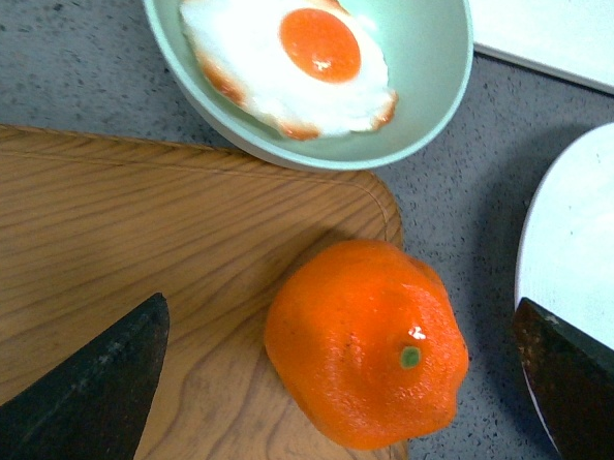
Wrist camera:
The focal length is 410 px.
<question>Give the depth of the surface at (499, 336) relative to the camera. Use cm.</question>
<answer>22.7</answer>
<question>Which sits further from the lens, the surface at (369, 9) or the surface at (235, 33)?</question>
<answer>surface at (369, 9)</answer>
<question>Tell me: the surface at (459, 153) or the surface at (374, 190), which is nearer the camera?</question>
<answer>surface at (374, 190)</answer>
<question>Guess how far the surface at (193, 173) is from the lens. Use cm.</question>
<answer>17.0</answer>
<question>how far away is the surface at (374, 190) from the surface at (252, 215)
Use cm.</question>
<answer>6.1</answer>
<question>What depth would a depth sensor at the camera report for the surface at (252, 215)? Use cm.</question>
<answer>17.7</answer>
